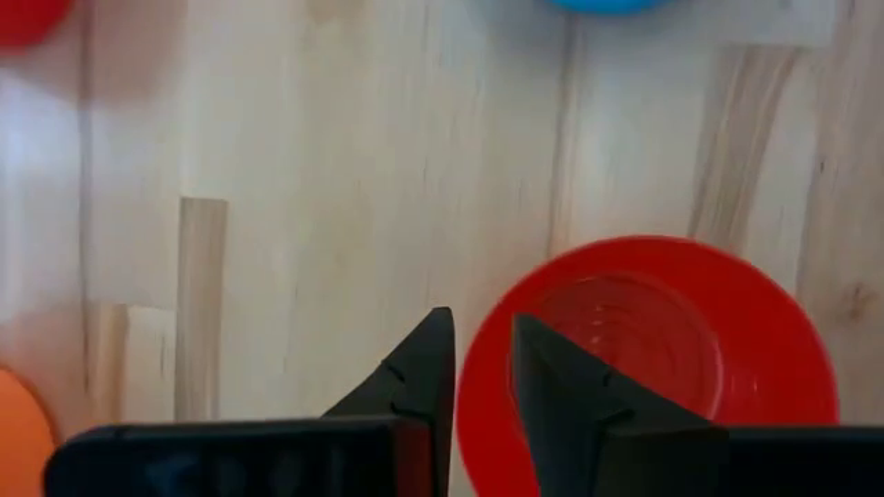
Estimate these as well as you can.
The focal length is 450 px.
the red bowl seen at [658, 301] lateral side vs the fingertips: right
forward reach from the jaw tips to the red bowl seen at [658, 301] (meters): 0.067
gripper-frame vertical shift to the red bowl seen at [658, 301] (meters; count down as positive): 0.024
